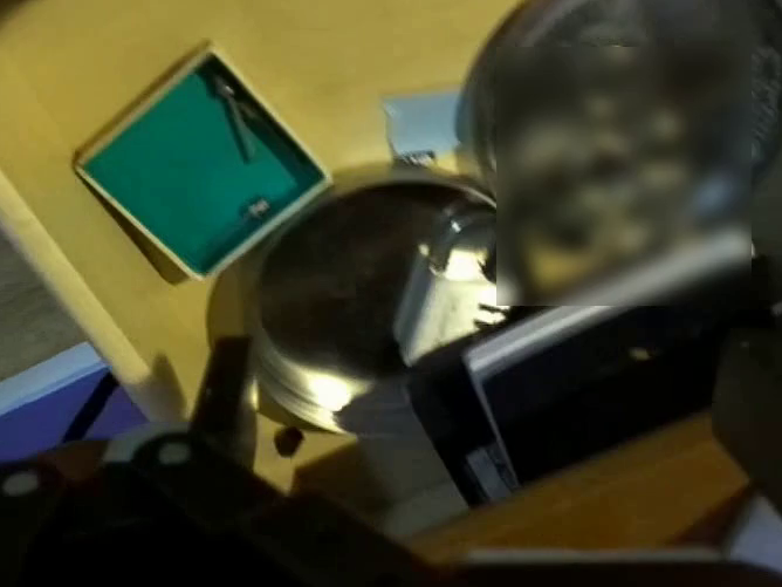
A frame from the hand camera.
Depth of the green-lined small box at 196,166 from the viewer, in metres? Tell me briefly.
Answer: Estimated at 0.347 m.
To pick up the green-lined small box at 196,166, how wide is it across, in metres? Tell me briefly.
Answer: About 0.075 m, judging by the image.
